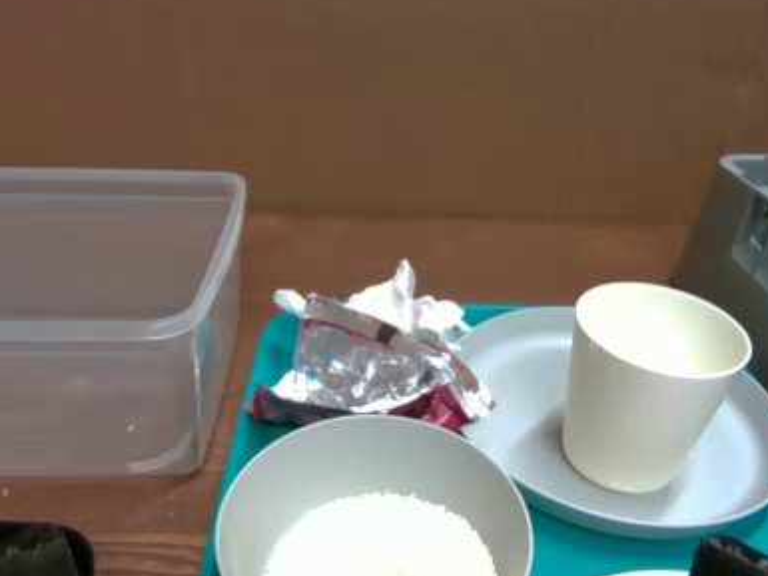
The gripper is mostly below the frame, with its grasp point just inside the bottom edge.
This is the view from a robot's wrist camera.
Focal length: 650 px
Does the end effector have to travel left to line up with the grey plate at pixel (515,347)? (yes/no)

no

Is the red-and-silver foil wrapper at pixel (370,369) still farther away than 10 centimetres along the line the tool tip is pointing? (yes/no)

yes

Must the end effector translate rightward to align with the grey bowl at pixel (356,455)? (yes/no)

no

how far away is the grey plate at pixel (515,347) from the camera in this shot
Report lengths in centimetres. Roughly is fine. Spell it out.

forty-two centimetres

